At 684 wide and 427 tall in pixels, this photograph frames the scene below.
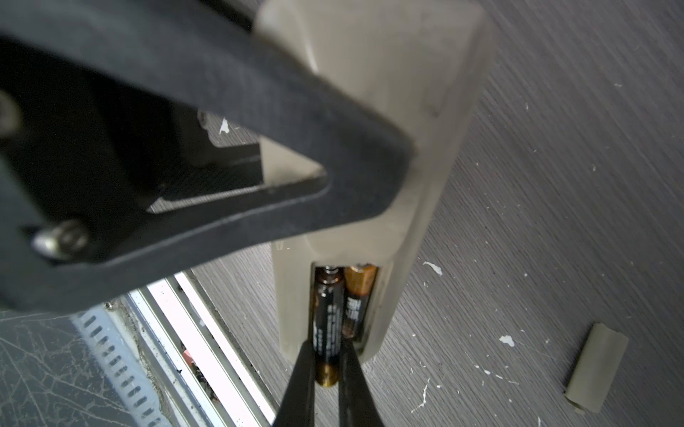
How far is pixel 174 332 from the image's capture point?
227 millimetres

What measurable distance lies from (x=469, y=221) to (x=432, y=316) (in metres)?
0.08

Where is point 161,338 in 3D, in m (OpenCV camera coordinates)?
(-0.156, 0.109, 0.226)

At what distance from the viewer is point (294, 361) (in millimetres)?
100

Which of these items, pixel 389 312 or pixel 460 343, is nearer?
pixel 389 312

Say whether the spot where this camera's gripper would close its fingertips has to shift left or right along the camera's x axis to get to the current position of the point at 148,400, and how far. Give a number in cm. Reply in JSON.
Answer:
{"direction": "left", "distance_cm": 17.0}

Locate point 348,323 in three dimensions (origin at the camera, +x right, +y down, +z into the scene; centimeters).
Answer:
(0.8, 3.8, 9.0)

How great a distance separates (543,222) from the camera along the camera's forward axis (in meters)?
0.18

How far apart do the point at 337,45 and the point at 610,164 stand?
23.1 cm

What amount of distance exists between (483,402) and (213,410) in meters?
0.23

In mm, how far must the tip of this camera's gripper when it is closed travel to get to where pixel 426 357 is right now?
141

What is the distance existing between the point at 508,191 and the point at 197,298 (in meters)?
0.27

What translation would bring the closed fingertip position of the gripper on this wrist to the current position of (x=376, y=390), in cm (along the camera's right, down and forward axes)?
(4.3, 8.7, 10.7)

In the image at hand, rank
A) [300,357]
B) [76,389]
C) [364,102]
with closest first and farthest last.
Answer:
[364,102] < [300,357] < [76,389]

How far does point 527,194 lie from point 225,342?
10.77 inches

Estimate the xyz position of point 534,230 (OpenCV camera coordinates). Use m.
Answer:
(0.154, 0.010, 0.177)

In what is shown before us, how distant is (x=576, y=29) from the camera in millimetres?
165

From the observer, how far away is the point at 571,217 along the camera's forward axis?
0.17 meters

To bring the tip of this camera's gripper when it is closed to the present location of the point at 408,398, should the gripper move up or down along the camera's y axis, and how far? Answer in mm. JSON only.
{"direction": "down", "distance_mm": 91}

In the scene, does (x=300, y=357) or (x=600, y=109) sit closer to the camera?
(x=300, y=357)

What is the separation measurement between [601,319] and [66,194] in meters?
0.29

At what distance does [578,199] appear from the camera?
172 millimetres

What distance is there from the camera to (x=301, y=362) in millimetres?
79

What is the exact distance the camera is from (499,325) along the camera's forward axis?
185mm

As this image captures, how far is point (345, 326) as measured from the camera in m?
0.09

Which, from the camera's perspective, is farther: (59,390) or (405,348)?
(59,390)

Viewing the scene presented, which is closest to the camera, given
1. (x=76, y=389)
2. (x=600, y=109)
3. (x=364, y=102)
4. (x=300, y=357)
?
(x=364, y=102)
